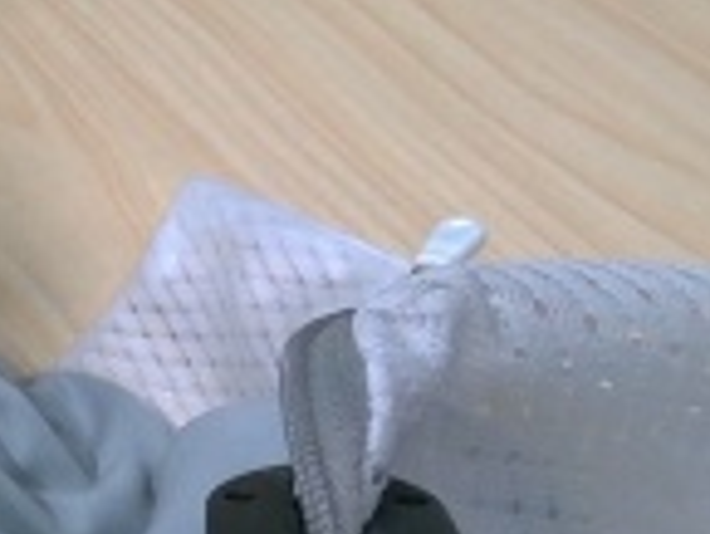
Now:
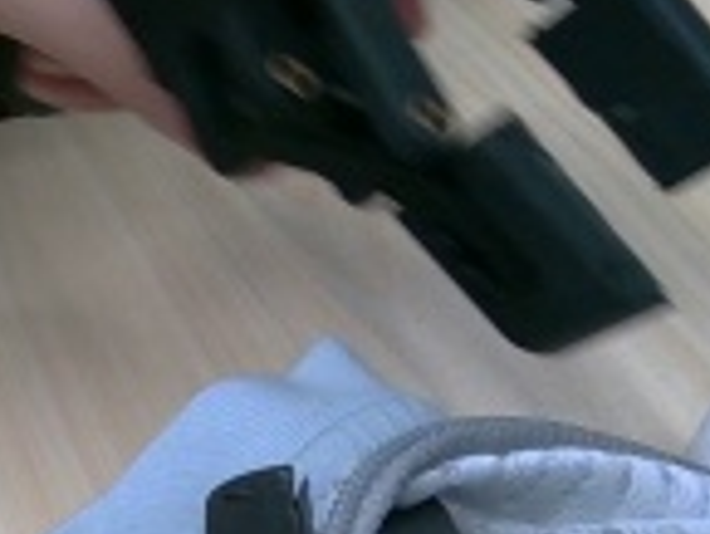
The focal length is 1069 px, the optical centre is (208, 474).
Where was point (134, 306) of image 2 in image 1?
out of view
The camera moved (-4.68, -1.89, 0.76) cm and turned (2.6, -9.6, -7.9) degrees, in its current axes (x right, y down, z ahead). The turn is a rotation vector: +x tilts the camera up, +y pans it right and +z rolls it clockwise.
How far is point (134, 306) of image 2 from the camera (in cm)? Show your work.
Match in image 1: out of view, so can't triangulate
Depth by eye ~ 28.8 cm
